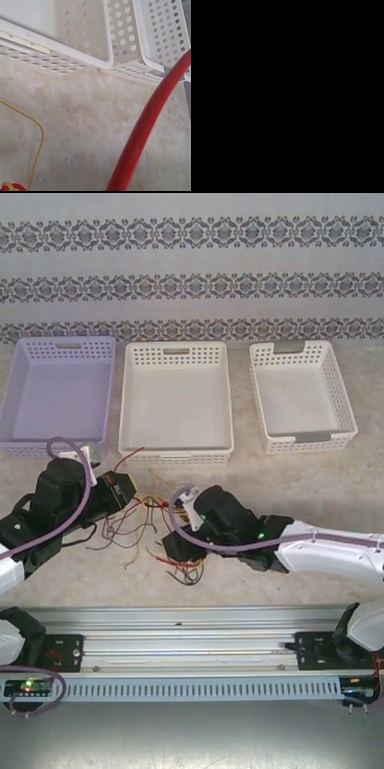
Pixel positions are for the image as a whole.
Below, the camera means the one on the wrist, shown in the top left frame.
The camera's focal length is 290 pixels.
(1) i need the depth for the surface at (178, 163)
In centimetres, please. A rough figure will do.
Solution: Around 62 centimetres
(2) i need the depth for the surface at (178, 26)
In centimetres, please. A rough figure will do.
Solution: Around 60 centimetres
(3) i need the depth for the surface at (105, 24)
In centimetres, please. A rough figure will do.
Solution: Around 35 centimetres
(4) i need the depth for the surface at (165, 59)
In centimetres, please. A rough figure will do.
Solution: Around 61 centimetres
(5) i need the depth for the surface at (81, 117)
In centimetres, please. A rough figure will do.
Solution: Around 41 centimetres
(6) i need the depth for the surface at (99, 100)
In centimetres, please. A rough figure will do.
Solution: Around 45 centimetres
